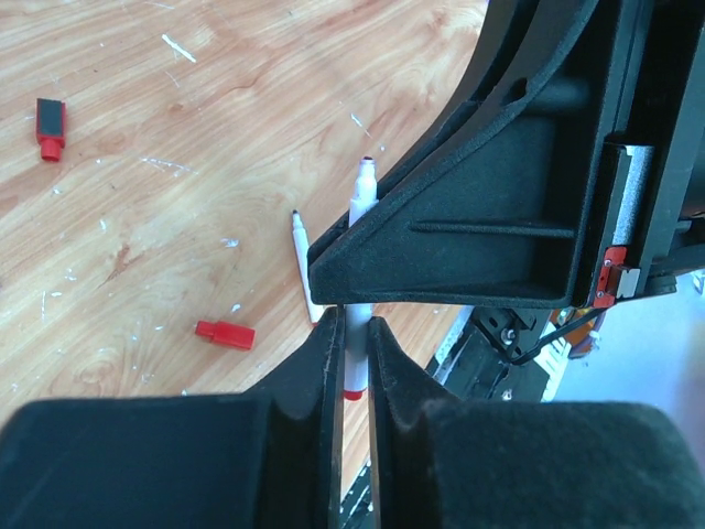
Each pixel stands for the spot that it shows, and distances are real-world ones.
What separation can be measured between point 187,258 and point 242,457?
0.248 metres

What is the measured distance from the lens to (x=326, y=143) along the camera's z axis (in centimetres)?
34.3

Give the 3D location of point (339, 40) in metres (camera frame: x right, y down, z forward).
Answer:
(-0.017, -0.202, 0.378)

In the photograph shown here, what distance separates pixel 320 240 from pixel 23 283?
0.182m

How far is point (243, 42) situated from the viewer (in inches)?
12.89

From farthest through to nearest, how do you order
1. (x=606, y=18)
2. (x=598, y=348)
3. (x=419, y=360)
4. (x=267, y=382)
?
(x=598, y=348) > (x=419, y=360) > (x=606, y=18) > (x=267, y=382)

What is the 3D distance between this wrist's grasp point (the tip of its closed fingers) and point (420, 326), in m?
0.204

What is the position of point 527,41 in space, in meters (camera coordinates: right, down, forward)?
(0.047, -0.064, 0.119)

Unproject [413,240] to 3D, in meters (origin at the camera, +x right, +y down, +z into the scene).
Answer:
(0.016, -0.008, 0.130)

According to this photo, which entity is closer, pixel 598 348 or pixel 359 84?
pixel 359 84

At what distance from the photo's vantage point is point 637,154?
0.373 feet

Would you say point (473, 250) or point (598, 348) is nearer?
point (473, 250)

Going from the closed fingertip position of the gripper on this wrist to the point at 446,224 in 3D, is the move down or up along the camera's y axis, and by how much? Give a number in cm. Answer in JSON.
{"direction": "up", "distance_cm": 3.2}

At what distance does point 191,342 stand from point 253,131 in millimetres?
156

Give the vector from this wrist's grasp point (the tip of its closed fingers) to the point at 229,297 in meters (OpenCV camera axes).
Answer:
(-0.082, 0.000, 0.125)

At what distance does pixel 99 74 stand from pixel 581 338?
0.474 m

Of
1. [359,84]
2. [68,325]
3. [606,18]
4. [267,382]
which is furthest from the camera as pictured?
[359,84]

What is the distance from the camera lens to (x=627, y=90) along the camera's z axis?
11.2cm

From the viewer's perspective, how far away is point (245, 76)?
0.320 meters

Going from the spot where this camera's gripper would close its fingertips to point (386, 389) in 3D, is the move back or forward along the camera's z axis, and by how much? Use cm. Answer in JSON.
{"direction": "back", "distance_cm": 6.6}

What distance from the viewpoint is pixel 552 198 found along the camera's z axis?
13.0 centimetres

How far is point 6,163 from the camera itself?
0.231 meters

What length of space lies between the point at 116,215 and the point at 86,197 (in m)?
0.018

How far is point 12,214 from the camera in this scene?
0.227 metres

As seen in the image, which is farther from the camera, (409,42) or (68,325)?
(409,42)

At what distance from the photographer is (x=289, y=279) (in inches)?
11.74

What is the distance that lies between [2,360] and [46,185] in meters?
0.096
